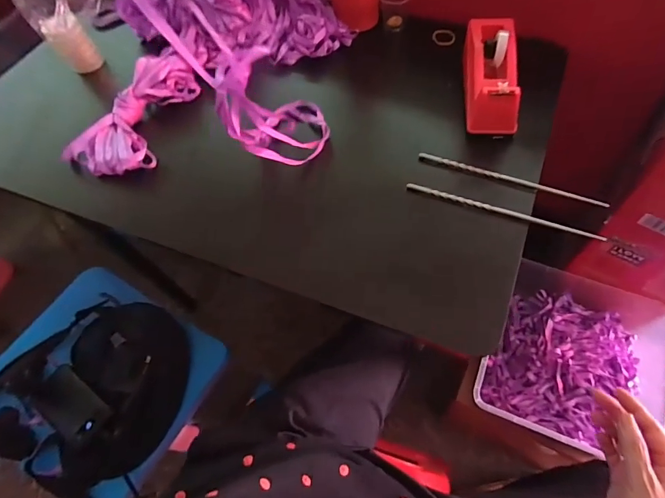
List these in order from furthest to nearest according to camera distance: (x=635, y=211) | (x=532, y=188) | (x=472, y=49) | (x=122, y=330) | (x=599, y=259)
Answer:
(x=122, y=330) → (x=599, y=259) → (x=635, y=211) → (x=472, y=49) → (x=532, y=188)

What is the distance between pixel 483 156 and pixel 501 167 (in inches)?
1.09

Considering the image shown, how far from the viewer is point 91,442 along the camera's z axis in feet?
2.412

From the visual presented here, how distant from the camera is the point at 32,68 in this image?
673 mm

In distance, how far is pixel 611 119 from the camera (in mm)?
681

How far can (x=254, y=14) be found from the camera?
63.8 centimetres

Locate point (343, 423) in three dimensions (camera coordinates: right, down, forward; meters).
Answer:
(0.019, 0.223, 0.549)

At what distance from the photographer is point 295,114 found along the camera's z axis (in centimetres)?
57.3

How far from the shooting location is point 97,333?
0.838 m

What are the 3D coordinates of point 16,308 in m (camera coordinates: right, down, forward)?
(-0.988, 0.184, 1.458)

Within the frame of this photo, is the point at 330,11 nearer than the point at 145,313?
Yes

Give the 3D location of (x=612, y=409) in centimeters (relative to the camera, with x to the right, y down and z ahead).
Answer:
(28.6, 16.3, 40.2)

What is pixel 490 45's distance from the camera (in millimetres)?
499

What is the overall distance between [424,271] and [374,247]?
0.072 meters

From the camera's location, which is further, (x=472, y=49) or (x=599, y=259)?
(x=599, y=259)

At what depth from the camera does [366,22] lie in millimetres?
632

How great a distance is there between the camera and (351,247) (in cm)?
54.5

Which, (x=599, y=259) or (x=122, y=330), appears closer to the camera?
(x=599, y=259)

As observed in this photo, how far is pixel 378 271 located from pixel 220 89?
27.9 centimetres

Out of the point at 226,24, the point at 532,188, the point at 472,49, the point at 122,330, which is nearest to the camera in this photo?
the point at 532,188

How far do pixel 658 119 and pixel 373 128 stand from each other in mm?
490

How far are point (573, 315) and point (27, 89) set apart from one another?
0.999 m

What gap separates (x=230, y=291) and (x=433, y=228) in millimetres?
803
